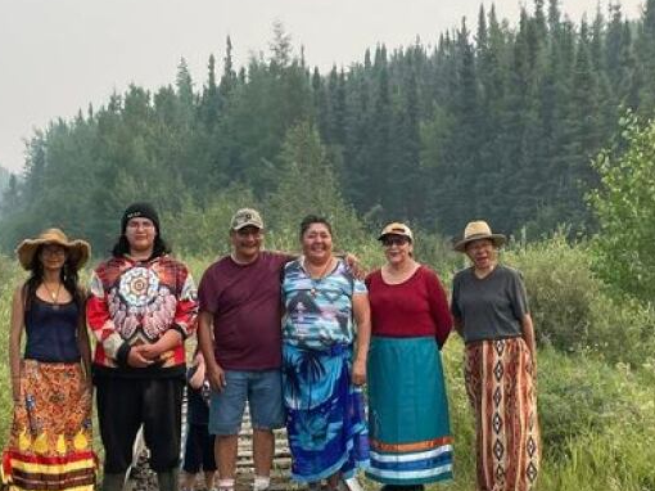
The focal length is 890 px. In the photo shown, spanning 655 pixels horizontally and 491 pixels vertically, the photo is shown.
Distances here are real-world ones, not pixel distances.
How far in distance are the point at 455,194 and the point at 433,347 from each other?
62.5 m

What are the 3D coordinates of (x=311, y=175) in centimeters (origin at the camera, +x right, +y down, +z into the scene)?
(-94, -406, 5176)

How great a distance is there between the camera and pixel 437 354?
16.8 feet

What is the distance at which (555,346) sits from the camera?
44.7ft

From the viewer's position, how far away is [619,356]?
13094 millimetres

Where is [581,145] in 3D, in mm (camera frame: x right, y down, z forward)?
(16620, -6513, 59124)

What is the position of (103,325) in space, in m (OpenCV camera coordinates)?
(-1.15, 0.41, 4.51)

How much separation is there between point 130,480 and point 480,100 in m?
68.2

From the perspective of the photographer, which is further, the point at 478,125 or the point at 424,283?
the point at 478,125

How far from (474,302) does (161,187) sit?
66027 mm

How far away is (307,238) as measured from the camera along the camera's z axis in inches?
189

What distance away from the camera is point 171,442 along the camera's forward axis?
4.69 meters

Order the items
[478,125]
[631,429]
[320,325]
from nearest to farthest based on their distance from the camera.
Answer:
[320,325]
[631,429]
[478,125]

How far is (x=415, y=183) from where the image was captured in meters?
72.4

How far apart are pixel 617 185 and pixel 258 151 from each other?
2340 inches

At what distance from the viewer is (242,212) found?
4.77 meters

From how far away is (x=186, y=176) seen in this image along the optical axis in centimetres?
7757

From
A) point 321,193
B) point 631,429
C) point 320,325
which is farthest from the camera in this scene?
point 321,193

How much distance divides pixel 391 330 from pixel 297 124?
5729 cm

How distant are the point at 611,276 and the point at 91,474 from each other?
1198 centimetres

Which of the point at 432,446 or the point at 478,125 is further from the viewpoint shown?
the point at 478,125

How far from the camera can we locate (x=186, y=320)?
4.64 meters
